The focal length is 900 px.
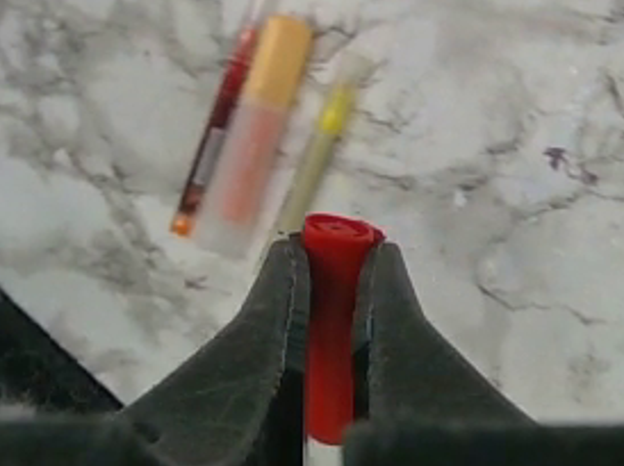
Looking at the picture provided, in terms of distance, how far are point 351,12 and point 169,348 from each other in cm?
19.3

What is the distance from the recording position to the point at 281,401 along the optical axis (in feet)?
0.281

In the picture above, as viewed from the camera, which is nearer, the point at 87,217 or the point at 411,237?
the point at 411,237

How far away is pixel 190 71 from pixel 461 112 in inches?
6.67

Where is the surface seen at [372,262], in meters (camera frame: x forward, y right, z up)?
(0.132, 0.009, -0.004)

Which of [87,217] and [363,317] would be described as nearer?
[363,317]

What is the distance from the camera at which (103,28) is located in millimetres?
530

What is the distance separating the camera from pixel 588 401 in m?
0.333

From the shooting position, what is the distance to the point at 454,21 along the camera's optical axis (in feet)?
1.263

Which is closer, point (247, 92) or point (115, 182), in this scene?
point (247, 92)

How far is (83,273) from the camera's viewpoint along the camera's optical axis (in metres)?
0.513

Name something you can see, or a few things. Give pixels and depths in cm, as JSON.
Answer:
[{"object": "red pen", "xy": [215, 139], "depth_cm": 45.6}, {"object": "slimmer yellow pen", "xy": [324, 139], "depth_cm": 41.2}, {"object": "orange pen", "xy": [263, 123], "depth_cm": 42.7}]

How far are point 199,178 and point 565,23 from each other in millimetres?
201

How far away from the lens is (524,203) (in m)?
0.356

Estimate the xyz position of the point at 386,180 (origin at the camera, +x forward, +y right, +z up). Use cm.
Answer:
(39.7, 3.3, 2.4)

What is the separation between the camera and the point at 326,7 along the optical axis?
42.9 cm

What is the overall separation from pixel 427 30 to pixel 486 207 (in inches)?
3.44

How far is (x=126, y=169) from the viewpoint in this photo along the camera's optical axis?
50.3cm
